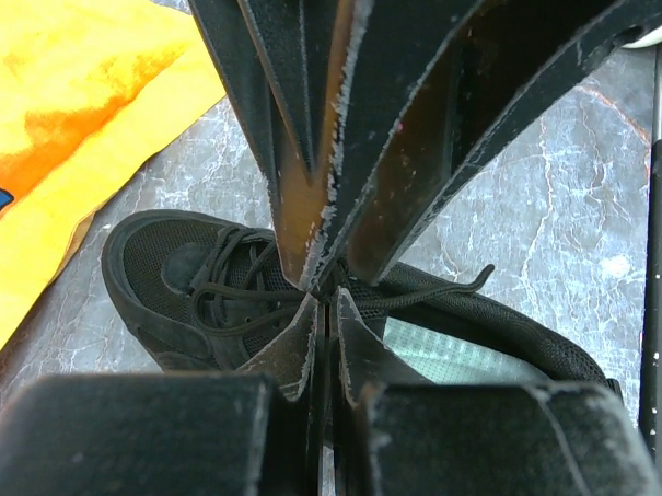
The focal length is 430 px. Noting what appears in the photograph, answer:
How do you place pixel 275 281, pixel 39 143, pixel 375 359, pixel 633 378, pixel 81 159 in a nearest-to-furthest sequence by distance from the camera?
pixel 375 359
pixel 275 281
pixel 633 378
pixel 39 143
pixel 81 159

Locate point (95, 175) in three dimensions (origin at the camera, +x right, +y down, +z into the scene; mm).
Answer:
(-178, -54, 323)

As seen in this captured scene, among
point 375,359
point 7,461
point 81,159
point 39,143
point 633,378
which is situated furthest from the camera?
point 81,159

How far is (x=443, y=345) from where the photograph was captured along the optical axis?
0.717ft

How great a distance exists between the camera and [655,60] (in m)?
0.358

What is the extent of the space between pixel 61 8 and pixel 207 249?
249 millimetres

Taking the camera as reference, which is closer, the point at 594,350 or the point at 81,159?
the point at 594,350

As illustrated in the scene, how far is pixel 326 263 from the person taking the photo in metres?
0.106

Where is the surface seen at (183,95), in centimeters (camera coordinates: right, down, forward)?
(-12.5, -12.8, 36.0)

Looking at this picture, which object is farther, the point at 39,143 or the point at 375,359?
the point at 39,143

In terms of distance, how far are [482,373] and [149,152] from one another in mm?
292

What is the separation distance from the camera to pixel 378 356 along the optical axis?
8.9cm

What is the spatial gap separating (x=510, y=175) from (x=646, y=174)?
97 mm

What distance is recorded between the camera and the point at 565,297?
27.2 centimetres

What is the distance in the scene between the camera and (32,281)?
0.285m

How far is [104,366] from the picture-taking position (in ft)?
0.907

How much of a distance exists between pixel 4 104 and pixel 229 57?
0.854 feet

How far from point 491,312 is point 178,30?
35.0 centimetres

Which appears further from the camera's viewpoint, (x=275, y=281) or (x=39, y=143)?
(x=39, y=143)

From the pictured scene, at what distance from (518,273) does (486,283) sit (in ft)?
0.074

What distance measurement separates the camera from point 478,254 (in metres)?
0.291

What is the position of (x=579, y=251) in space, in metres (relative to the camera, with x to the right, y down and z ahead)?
(0.167, 0.002, 0.285)

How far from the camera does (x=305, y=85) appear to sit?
78 mm
